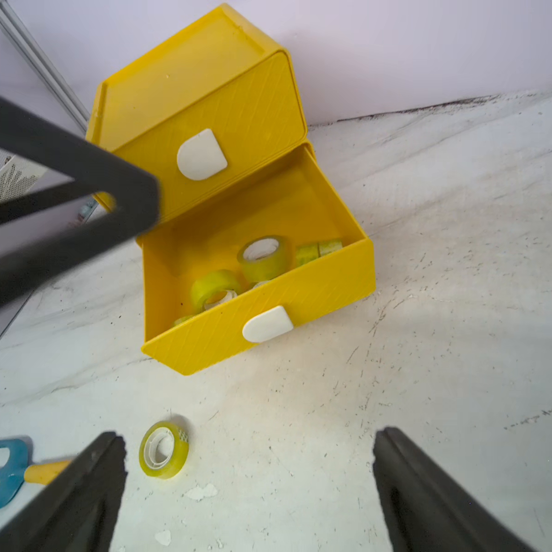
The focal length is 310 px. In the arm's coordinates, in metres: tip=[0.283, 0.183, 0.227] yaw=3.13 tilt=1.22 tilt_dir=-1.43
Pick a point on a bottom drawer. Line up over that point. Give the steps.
Bottom drawer: pixel (286, 202)
Going straight down, the gripper lands at: (350, 517)
Gap right in the image: about -0.003 m
Gap up in the image: about 0.256 m
Image right, in the arm's axes = (cos(yaw), sin(yaw)) = (cos(3.13), sin(3.13)) = (-1.000, 0.012)
Image up, in the arm's axes = (-sin(yaw), cos(yaw)) = (-0.012, -1.000)
Move = gap right * image right + gap up * image up = -0.003 * (-1.000, 0.012) + 0.256 * (-0.012, -1.000) = (0.000, -0.256) m
New position = tip + move = (0.283, 0.183) + (0.000, -0.256) = (0.283, -0.073) m
Distance to move = sqrt(0.000^2 + (-0.256)^2) = 0.256 m
Already lined up (within 0.02 m)? 0.256 >= 0.02, so no
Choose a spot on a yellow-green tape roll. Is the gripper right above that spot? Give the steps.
Yellow-green tape roll: pixel (163, 451)
Going straight down, the gripper lands at: (350, 517)
Gap right in the image: about -0.182 m
Gap up in the image: about 0.057 m
Image right, in the arm's axes = (cos(yaw), sin(yaw)) = (cos(3.13), sin(3.13)) = (-1.000, 0.012)
Image up, in the arm's axes = (-sin(yaw), cos(yaw)) = (-0.012, -1.000)
Move = gap right * image right + gap up * image up = -0.182 * (-1.000, 0.012) + 0.057 * (-0.012, -1.000) = (0.181, -0.059) m
New position = tip + move = (0.283, 0.183) + (0.181, -0.059) = (0.464, 0.124) m
Distance to move = sqrt(0.181^2 + (-0.059)^2) = 0.190 m
Lined up (within 0.02 m)? 0.190 >= 0.02, so no
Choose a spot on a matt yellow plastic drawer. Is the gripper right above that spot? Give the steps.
Matt yellow plastic drawer: pixel (197, 113)
Going straight down, the gripper lands at: (350, 517)
Gap right in the image: about -0.039 m
Gap up in the image: about 0.219 m
Image right, in the arm's axes = (cos(yaw), sin(yaw)) = (cos(3.13), sin(3.13)) = (-1.000, 0.012)
Image up, in the arm's axes = (-sin(yaw), cos(yaw)) = (-0.012, -1.000)
Move = gap right * image right + gap up * image up = -0.039 * (-1.000, 0.012) + 0.219 * (-0.012, -1.000) = (0.036, -0.219) m
New position = tip + move = (0.283, 0.183) + (0.036, -0.219) = (0.319, -0.036) m
Distance to move = sqrt(0.036^2 + (-0.219)^2) = 0.222 m
Lined up (within 0.02 m)? 0.222 >= 0.02, so no
